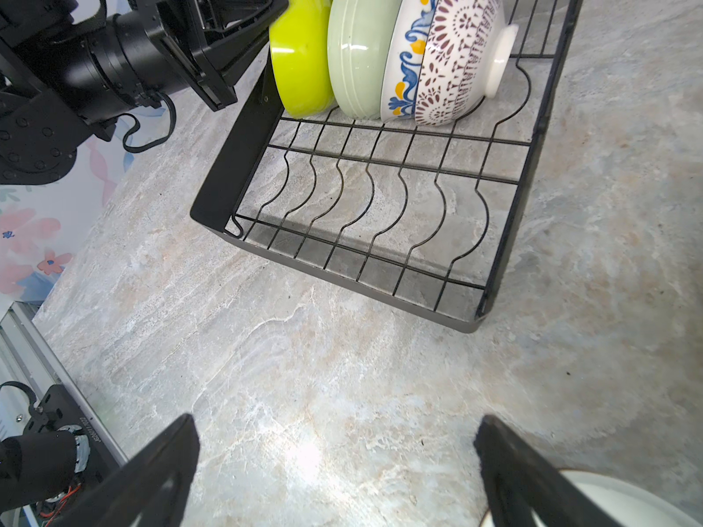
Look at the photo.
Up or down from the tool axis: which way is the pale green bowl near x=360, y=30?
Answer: up
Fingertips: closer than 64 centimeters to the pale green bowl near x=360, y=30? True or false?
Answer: true
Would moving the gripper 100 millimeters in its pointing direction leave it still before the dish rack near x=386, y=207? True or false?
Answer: true
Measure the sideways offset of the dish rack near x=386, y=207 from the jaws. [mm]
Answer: right: 45 millimeters
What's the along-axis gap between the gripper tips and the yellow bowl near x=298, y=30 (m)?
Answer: 0.241 meters
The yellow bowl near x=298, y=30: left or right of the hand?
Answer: left
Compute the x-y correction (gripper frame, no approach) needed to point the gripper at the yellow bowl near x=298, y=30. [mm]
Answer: left: 37 millimeters, up: 141 millimeters
